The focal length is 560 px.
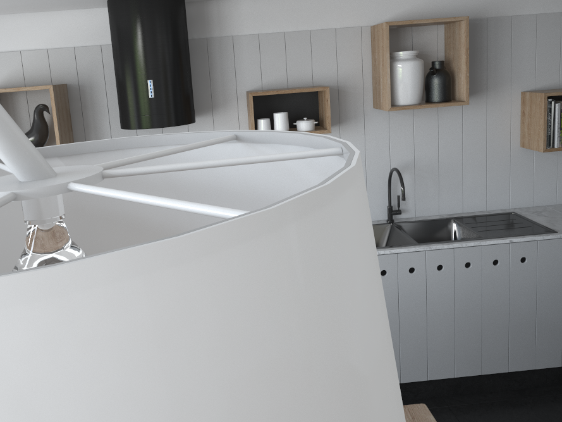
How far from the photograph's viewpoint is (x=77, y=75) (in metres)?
3.13

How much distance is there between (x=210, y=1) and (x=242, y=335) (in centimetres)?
321

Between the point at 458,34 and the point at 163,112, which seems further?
the point at 458,34

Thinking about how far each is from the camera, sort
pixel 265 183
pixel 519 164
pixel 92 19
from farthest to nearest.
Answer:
pixel 519 164
pixel 92 19
pixel 265 183

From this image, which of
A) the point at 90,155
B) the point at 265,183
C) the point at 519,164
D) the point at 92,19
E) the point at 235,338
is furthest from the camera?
the point at 519,164

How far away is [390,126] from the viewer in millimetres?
3436

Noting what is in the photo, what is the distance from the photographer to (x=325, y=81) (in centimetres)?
332

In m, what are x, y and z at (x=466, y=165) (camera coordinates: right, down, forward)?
(1.15, -0.29, 3.55)

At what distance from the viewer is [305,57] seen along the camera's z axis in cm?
327

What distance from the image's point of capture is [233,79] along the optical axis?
3.25 metres

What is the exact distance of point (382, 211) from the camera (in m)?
3.56

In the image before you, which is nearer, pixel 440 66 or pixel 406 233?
pixel 440 66

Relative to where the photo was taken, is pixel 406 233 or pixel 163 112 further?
pixel 406 233

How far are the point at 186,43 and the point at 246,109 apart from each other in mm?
571

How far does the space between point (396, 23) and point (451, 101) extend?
0.57 meters

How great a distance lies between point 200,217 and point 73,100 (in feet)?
9.61

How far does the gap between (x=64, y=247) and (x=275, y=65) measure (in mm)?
3047

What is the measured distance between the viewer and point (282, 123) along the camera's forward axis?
3107mm

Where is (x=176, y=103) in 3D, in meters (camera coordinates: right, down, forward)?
(-0.55, -0.56, 2.88)

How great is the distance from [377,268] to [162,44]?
2.69m

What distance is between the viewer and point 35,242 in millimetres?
337

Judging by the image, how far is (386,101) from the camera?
10.2 feet

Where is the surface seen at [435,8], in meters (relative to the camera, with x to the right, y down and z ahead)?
(0.91, -1.20, 3.30)
